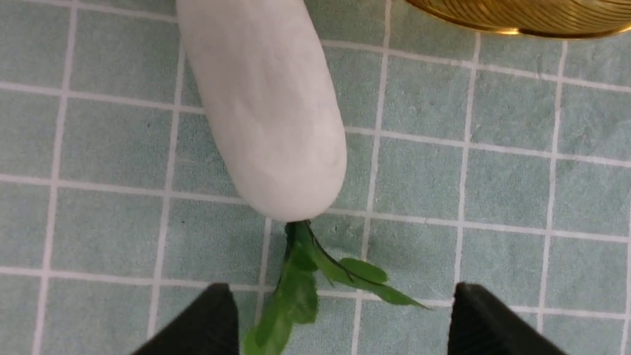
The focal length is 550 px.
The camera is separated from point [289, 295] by 25.3 centimeters.
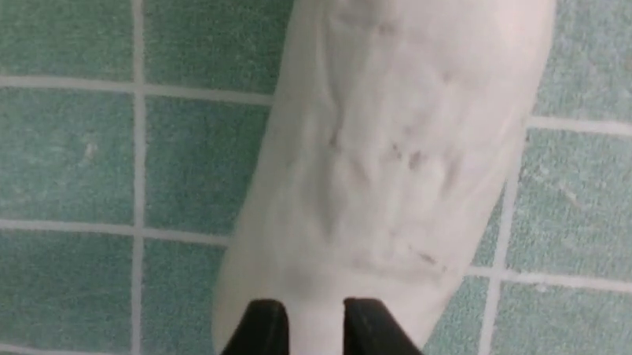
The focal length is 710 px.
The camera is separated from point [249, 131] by 18.2 centimeters.
